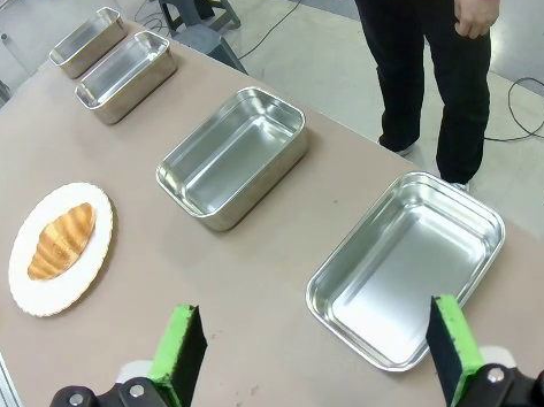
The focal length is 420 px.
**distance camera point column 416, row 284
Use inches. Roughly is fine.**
The depth is 16 inches.

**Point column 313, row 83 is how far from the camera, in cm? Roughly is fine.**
Approximately 190 centimeters.

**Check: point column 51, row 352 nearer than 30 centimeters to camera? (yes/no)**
no

